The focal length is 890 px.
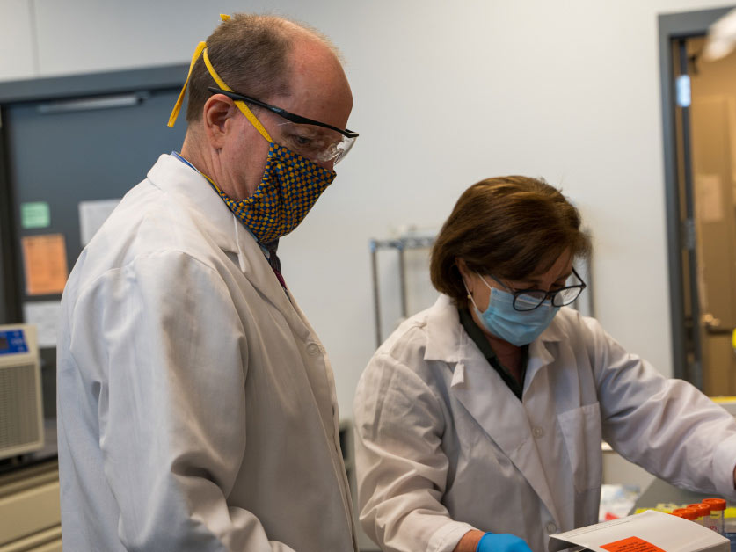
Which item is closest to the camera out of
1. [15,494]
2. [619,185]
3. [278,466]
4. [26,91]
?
[278,466]

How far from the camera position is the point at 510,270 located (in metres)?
1.51

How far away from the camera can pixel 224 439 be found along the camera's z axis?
99 centimetres

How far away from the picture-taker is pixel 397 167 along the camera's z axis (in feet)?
11.7

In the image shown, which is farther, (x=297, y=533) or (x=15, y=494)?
(x=15, y=494)

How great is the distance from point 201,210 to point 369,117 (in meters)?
2.47

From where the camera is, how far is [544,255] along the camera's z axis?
4.90ft

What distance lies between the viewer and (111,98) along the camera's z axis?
387 centimetres

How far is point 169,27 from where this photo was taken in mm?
3738

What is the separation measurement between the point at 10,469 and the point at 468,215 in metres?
1.78

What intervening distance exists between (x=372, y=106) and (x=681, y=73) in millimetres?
1204

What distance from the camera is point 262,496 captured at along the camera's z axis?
1092mm

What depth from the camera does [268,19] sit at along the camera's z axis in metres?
1.18

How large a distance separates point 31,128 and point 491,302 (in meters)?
3.03

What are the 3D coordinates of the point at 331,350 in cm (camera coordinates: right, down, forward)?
(-15, 31, 367)

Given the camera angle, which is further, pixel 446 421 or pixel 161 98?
pixel 161 98

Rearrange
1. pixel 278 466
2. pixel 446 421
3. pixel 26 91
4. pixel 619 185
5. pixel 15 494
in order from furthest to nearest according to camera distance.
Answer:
1. pixel 26 91
2. pixel 619 185
3. pixel 15 494
4. pixel 446 421
5. pixel 278 466

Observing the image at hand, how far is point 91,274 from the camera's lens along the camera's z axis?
1034 mm

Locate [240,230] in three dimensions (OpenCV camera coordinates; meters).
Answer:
(-0.17, -0.06, 1.19)

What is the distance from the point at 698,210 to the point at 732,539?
2684mm

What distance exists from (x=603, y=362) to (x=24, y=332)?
1.87 metres

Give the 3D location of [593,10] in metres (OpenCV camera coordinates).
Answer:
(0.85, -1.00, 3.30)

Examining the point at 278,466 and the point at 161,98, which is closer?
the point at 278,466
